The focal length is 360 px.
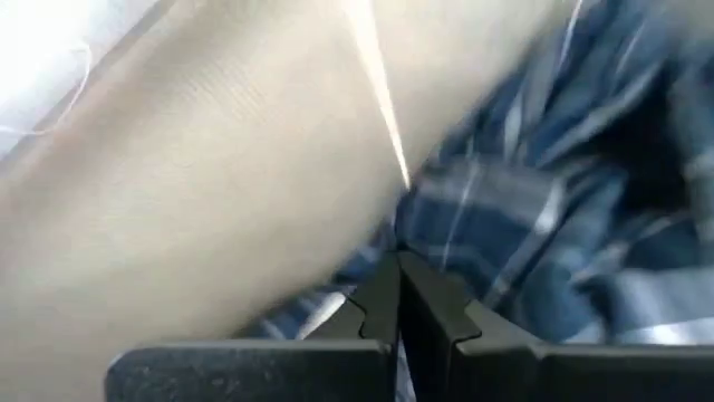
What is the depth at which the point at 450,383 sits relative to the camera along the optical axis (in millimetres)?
60

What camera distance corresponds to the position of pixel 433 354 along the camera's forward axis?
2.72 inches

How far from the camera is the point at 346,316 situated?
65mm

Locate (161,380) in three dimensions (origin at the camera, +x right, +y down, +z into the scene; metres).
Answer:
(-0.019, 0.017, 0.035)

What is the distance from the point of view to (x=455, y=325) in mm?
62

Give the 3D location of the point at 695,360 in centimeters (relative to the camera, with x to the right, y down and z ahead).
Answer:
(3.1, 1.5, 3.3)

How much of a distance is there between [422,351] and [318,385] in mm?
47

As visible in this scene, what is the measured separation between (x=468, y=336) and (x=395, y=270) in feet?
0.10

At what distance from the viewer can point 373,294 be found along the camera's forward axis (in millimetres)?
74

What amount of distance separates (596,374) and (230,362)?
0.114ft

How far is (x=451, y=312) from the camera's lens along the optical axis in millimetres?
66

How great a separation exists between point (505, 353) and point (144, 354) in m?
0.04

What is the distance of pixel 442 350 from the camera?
2.50 inches

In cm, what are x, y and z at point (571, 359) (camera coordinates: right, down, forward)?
(2.0, 1.4, 3.3)

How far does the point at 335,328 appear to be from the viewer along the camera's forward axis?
0.198 ft

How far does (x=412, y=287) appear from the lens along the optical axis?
0.266 feet
